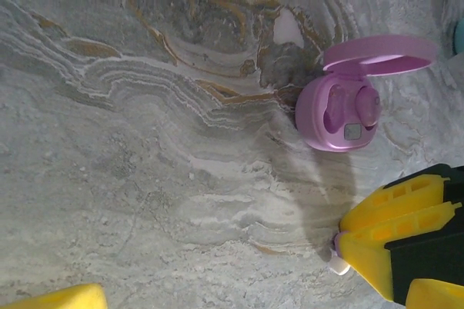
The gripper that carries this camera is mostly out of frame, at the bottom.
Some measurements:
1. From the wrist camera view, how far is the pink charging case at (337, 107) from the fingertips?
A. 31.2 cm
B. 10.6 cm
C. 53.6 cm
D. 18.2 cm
B
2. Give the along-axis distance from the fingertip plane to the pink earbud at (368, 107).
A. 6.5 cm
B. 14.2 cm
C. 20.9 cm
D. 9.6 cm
D
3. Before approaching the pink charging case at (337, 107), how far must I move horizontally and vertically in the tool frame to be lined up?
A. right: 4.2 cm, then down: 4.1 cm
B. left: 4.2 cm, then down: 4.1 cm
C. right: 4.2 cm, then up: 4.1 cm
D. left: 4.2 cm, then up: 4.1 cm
C
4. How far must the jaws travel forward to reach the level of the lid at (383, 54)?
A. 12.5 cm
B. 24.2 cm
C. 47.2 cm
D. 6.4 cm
D
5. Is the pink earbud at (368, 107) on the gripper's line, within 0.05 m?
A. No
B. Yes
A
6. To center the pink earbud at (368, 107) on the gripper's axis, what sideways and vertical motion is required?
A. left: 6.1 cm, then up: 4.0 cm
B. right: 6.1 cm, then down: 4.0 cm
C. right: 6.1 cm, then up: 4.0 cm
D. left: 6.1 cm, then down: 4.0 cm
C
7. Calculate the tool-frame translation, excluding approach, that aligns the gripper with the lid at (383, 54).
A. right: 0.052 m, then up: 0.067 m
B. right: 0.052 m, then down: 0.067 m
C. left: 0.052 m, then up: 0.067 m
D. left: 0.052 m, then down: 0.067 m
A
